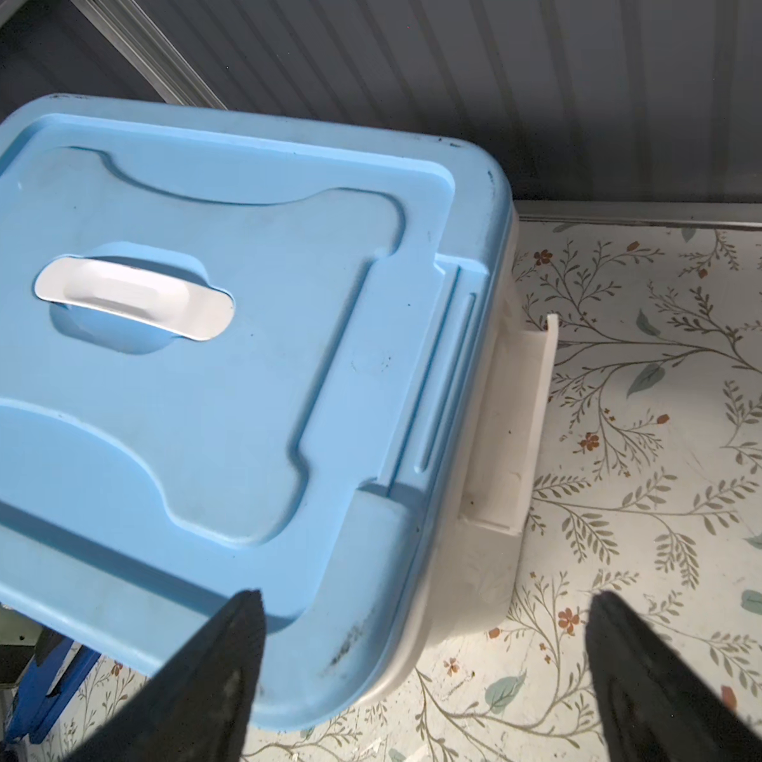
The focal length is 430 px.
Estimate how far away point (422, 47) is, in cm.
39.3
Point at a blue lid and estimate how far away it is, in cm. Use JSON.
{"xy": [115, 469], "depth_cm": 17.3}
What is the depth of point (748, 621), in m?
0.23
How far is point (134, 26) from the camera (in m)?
0.55
